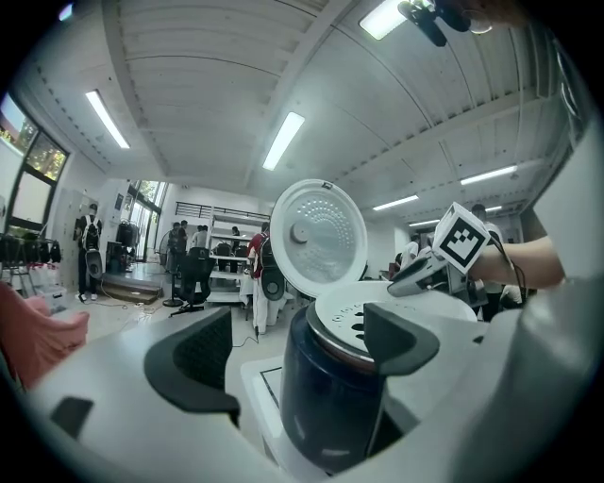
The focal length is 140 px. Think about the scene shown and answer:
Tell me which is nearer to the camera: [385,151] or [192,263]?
[192,263]

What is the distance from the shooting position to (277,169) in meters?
2.784

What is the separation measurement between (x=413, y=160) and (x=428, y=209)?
10.871 feet

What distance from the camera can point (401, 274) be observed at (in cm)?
25.4

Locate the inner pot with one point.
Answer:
(342, 349)

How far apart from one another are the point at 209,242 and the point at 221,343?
10.092ft

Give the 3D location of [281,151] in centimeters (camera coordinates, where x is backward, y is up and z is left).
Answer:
(-178.8, 120.6, 26.4)

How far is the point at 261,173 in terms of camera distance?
9.510ft

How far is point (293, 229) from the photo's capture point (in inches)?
10.74

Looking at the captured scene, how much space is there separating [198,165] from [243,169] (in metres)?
0.977

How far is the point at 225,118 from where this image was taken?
144.9 cm

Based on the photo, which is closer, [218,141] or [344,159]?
[218,141]

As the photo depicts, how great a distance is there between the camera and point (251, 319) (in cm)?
214.0

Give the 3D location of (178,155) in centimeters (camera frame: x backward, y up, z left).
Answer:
(-201.4, 161.1, 235.6)

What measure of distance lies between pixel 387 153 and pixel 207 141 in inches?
119.54

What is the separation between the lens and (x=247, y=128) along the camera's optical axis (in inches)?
65.92

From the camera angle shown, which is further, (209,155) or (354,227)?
(209,155)

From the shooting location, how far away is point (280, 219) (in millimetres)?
261
